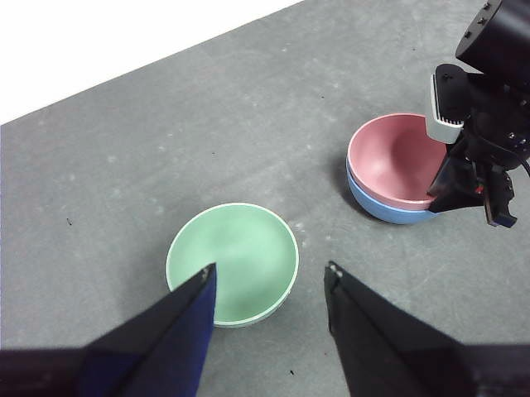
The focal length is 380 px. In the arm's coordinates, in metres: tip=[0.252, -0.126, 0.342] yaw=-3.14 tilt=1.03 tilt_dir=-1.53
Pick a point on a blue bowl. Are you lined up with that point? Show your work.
Blue bowl: pixel (389, 214)
Spot straight below the gripper: below the image
Gap right in the image ≈ 0.128 m
Gap up in the image ≈ 0.214 m
Image right, in the arm's axes = (cos(yaw), sin(yaw)) = (cos(-3.14), sin(-3.14)) = (-1.000, -0.002)
Image up, in the arm's axes = (-sin(yaw), cos(yaw)) = (0.002, -1.000)
Move = gap right × image right + gap up × image up = 0.128 × (-1.000, -0.002) + 0.214 × (0.002, -1.000) = (-0.128, -0.214) m
Goal = tip + move = (0.252, -0.126) + (-0.128, -0.214) = (0.124, -0.340) m
Distance to move = √((-0.128)² + (-0.214)²) = 0.249 m
Lined up (within 0.02 m)? 0.249 ≥ 0.02, so no
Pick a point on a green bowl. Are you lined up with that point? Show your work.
Green bowl: pixel (240, 236)
Spot straight below the gripper: below the image
Gap right in the image ≈ -0.062 m
Gap up in the image ≈ 0.206 m
Image right, in the arm's axes = (cos(yaw), sin(yaw)) = (cos(-3.14), sin(-3.14)) = (-1.000, -0.002)
Image up, in the arm's axes = (-sin(yaw), cos(yaw)) = (0.002, -1.000)
Move = gap right × image right + gap up × image up = -0.062 × (-1.000, -0.002) + 0.206 × (0.002, -1.000) = (0.062, -0.206) m
Goal = tip + move = (0.252, -0.126) + (0.062, -0.206) = (0.314, -0.332) m
Distance to move = √(0.062² + (-0.206)²) = 0.215 m
Lined up (within 0.02 m)? 0.215 ≥ 0.02, so no
